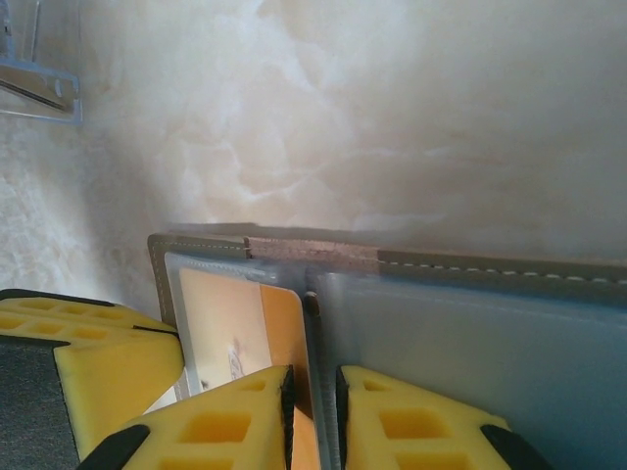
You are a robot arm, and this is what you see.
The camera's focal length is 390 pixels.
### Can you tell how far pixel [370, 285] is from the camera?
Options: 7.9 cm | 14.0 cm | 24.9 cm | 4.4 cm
7.9 cm

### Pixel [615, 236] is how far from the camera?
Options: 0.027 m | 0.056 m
0.056 m

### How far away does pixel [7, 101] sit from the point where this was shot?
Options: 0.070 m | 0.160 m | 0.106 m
0.160 m

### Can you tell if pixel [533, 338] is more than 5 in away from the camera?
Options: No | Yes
No

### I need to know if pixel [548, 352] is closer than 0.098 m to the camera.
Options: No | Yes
Yes

